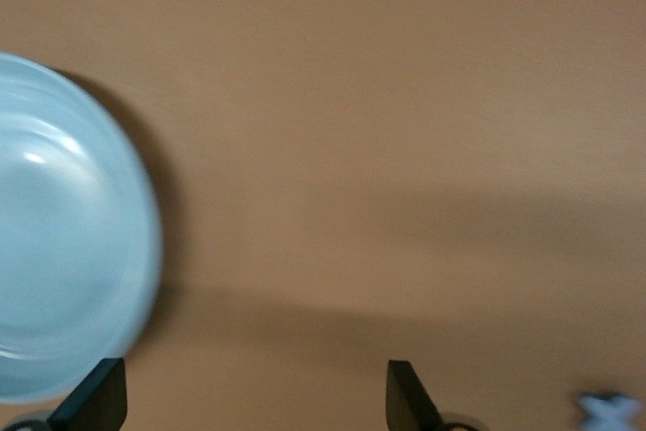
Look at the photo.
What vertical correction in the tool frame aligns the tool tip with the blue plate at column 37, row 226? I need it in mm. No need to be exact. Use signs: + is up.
+48
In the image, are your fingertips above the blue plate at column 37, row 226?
no
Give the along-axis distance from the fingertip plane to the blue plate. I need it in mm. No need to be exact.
105
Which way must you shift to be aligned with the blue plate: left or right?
left
